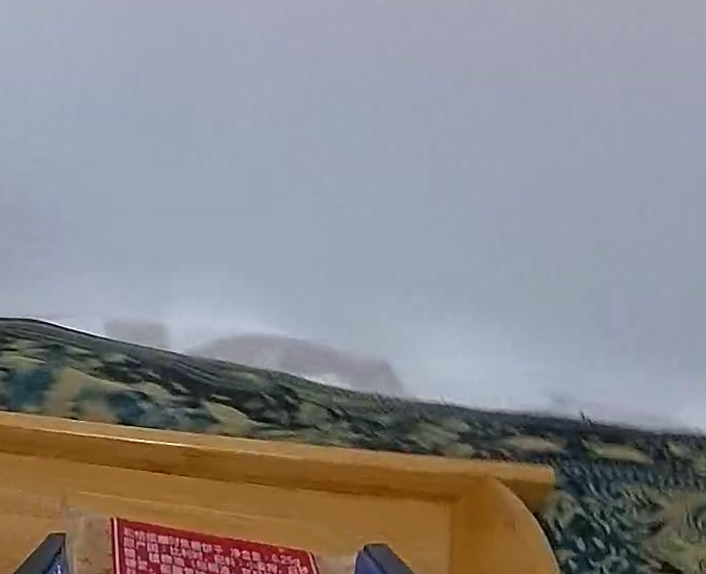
camera range to the spot at pixel (534, 549): 249 millimeters
camera range to the spot at pixel (598, 73): 424 millimeters
camera range to the spot at pixel (147, 491): 315 millimeters
camera range to the spot at pixel (157, 41): 469 millimeters
camera range to the spot at pixel (678, 341): 465 millimeters
